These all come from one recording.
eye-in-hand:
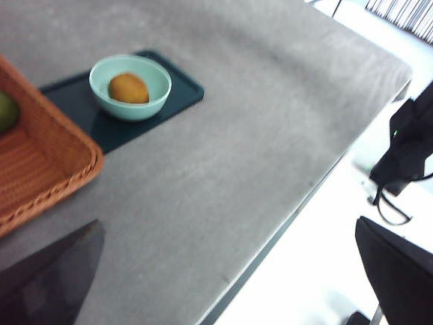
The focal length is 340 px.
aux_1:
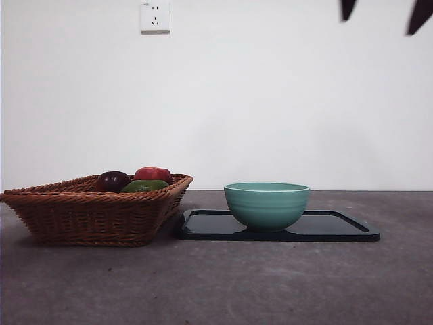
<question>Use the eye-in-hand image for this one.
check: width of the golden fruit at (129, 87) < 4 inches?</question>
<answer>Yes</answer>
